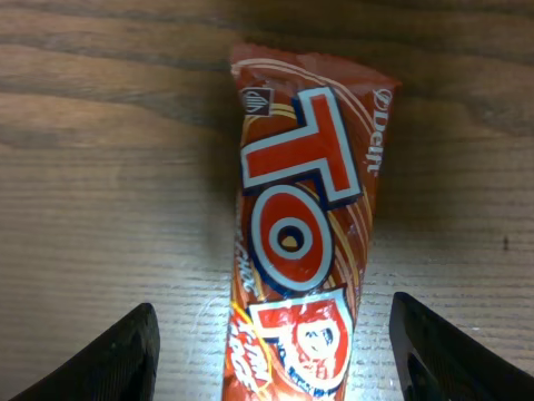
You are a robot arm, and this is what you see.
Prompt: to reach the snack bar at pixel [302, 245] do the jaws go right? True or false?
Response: true

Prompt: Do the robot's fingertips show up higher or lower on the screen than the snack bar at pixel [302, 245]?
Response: lower

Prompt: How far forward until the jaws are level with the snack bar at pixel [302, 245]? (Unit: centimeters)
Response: 1.9 cm

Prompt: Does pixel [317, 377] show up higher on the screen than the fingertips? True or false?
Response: false

